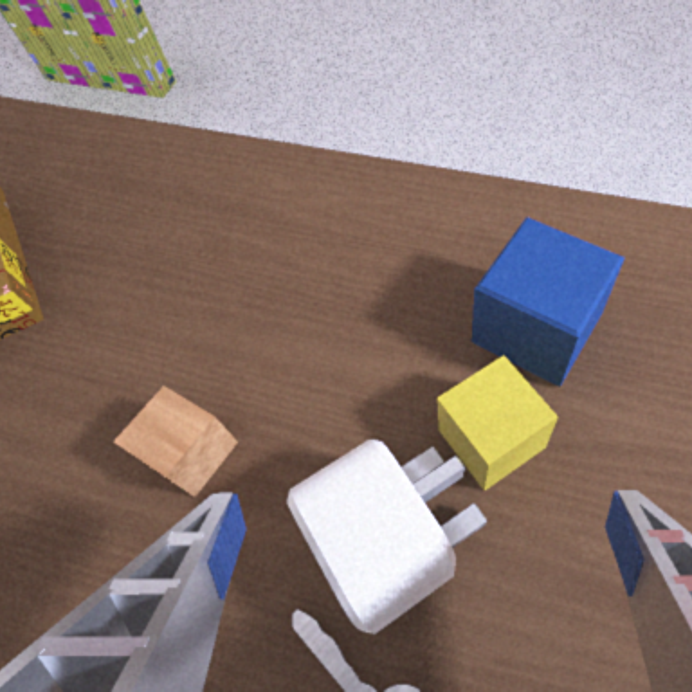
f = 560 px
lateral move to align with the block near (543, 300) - right 1.5 inches
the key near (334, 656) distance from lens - 6.1 inches
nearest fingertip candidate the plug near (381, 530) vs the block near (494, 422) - the plug
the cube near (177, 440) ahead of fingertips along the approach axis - 1.6 inches
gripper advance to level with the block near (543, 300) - 2.6 inches
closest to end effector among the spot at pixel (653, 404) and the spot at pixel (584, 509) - the spot at pixel (584, 509)
